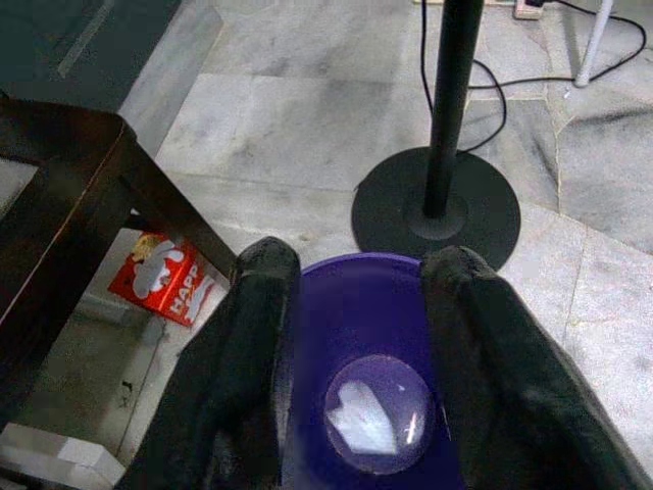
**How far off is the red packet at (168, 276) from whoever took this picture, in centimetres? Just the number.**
66.0

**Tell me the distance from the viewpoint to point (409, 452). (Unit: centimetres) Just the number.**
60.0

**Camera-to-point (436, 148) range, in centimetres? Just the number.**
58.2

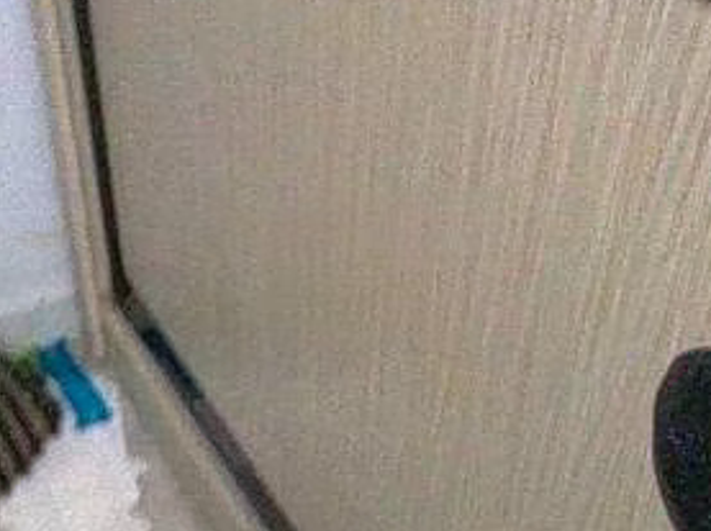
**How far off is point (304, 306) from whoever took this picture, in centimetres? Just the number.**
71.7

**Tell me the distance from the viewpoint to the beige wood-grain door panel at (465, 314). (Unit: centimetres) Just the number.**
53.8

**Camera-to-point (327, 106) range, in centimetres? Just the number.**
60.2

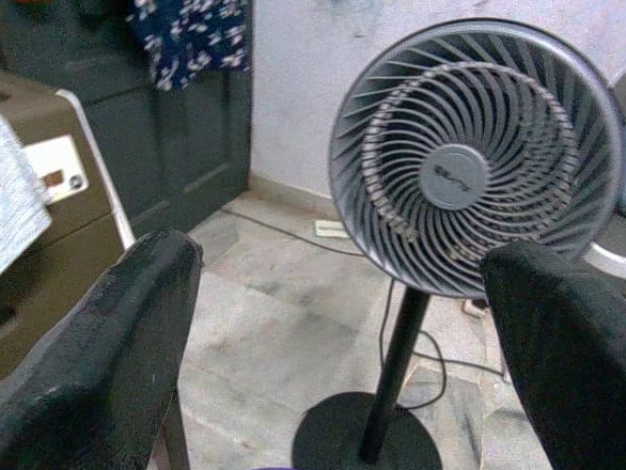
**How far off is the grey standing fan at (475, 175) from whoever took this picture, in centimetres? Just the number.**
39.5

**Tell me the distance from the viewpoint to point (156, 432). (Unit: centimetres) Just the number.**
7.7

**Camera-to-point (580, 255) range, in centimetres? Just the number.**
38.6

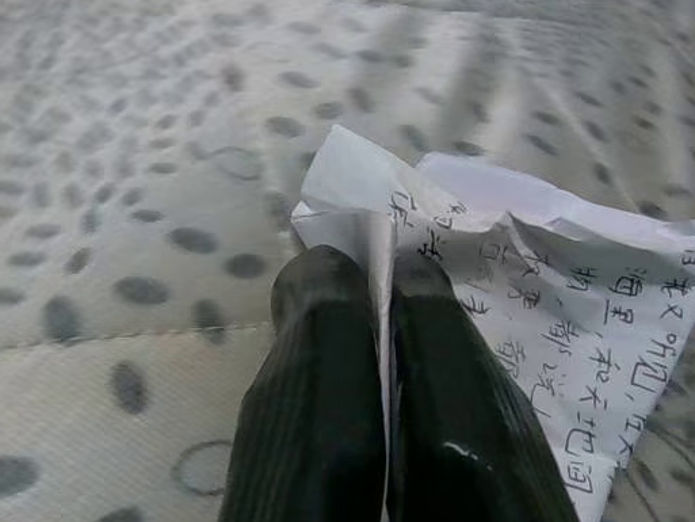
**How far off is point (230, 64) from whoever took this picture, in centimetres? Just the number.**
12.3

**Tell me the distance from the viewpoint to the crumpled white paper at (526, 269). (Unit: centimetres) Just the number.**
11.4

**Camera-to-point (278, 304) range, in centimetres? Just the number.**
9.2

